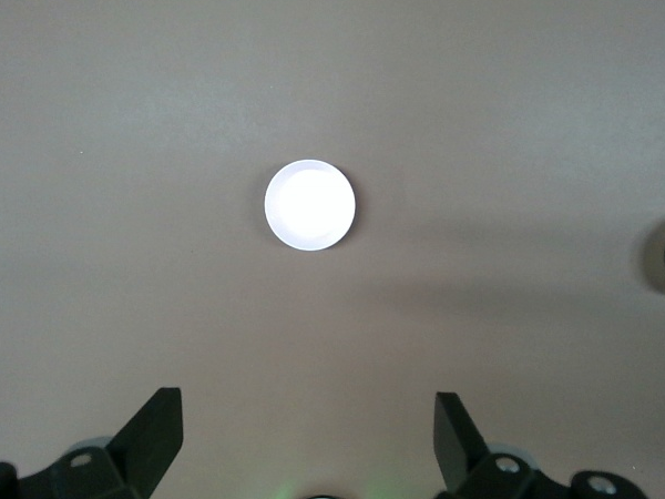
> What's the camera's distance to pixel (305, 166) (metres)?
around 0.592 metres
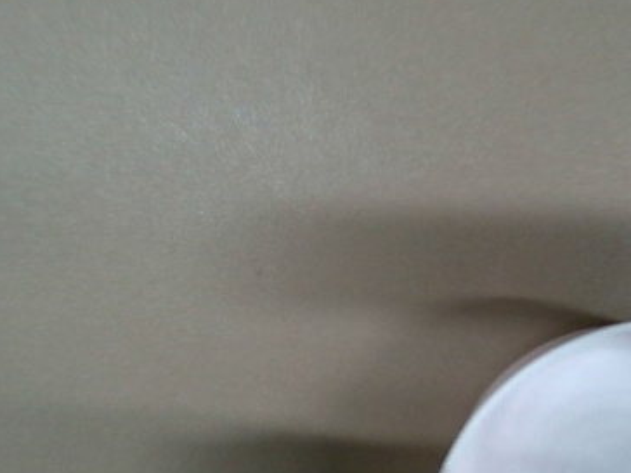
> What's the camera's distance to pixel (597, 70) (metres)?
around 0.196 metres
